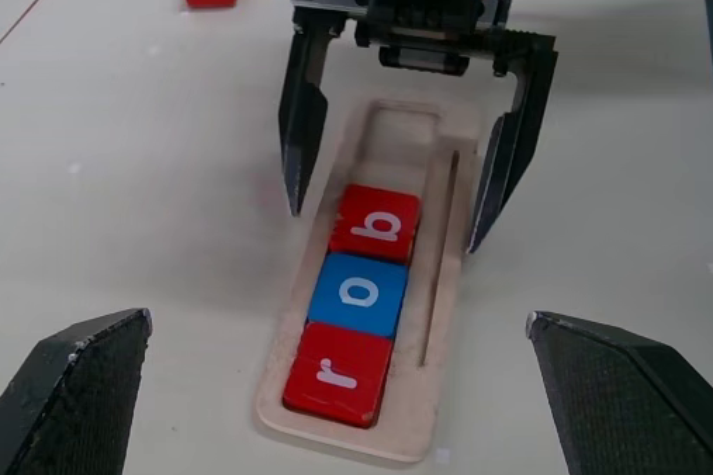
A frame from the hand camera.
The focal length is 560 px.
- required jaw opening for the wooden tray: 5.8 cm
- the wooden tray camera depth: 24.3 cm
